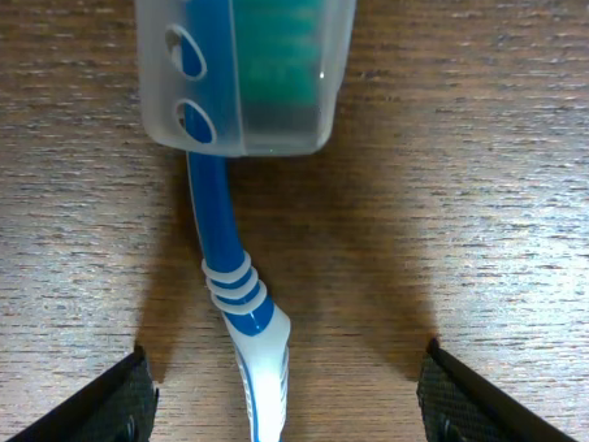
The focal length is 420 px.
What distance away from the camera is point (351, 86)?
0.06 meters

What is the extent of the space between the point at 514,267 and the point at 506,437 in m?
0.03

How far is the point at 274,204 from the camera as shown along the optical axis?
0.07m

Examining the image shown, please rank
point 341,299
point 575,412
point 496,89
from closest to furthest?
1. point 496,89
2. point 341,299
3. point 575,412

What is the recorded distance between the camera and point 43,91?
6.4 centimetres

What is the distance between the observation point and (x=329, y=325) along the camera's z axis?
90mm

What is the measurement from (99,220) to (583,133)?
0.08 metres

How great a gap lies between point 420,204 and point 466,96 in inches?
0.77

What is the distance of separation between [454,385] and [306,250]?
3.7 centimetres

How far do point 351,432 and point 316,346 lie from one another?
35 millimetres

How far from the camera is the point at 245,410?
0.347 feet

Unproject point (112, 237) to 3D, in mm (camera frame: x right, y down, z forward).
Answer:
(-34, 3, 78)

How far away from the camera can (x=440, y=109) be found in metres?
0.07

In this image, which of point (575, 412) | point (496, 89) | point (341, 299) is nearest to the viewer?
point (496, 89)

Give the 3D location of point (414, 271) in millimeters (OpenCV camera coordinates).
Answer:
(23, 10, 83)

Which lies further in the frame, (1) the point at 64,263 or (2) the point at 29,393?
(2) the point at 29,393

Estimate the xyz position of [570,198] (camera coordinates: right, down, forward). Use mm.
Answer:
(49, -4, 75)

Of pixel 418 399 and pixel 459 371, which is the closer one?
pixel 459 371

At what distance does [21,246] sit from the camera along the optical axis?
0.08m

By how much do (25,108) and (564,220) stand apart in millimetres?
94

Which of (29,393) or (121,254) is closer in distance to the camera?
(121,254)

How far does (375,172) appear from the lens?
0.236 feet

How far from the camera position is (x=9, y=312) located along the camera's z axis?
0.09 meters
